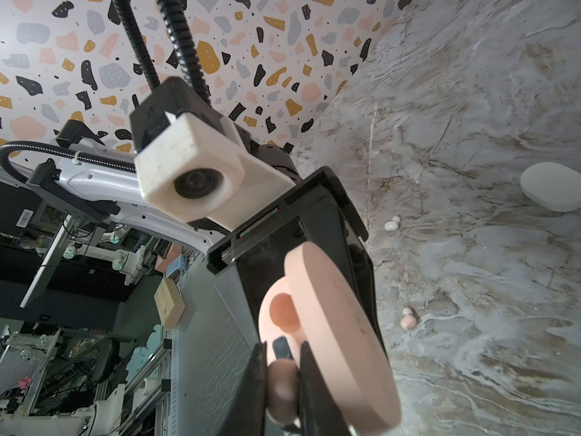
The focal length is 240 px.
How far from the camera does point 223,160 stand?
0.090 meters

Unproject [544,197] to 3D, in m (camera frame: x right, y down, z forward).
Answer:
(0.291, -0.022, 0.286)

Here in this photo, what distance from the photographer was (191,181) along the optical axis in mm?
96

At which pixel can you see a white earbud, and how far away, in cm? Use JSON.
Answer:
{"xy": [391, 224], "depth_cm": 41.0}

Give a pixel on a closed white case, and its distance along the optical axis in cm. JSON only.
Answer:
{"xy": [555, 186], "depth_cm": 28.3}

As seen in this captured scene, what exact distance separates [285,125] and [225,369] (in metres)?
0.640

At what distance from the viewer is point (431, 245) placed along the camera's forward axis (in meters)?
0.367

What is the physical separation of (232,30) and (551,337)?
2.466ft

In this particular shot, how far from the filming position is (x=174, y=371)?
0.698 m

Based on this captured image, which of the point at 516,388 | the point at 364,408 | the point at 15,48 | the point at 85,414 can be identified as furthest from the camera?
the point at 85,414

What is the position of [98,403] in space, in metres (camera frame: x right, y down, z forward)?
(-0.623, 0.563, 0.777)

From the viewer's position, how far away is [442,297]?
33.4cm

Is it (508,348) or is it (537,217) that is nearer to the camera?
(508,348)

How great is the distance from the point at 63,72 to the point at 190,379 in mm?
742

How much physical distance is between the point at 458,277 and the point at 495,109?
25.2cm

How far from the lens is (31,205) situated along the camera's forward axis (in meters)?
0.751

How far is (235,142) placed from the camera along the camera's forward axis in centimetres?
11.6

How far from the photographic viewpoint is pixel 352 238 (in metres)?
0.140

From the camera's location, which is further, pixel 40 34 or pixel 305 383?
pixel 40 34

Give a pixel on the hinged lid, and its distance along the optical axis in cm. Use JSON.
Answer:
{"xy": [340, 331], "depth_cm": 7.5}
